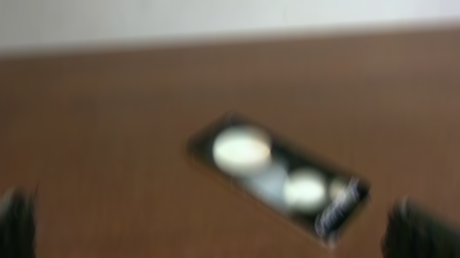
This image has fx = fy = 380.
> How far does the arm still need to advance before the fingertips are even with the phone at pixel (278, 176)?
Around 19.6 cm.
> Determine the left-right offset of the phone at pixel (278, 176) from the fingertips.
Right 5.4 cm.
